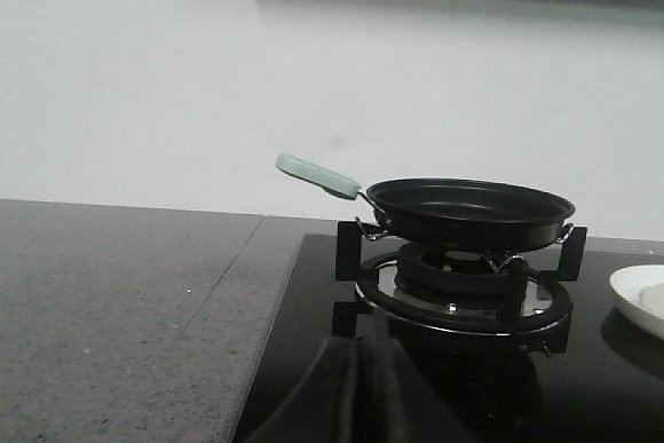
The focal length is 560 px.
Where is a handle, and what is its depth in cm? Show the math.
Location: (332, 182)
Edges: (276, 160), (359, 193)
Apparent size = sqrt((359 - 276)^2 + (193 - 160)^2) = 89 px
Actual size ≈ 6.3 cm
Distance from the camera = focal length * actual size / apparent size = 560 * 6.3 / 89 = 39.6 cm
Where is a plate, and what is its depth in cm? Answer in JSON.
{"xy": [630, 281], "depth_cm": 48.5}
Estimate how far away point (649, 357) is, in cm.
39.1
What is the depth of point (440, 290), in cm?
43.1
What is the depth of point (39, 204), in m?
0.719
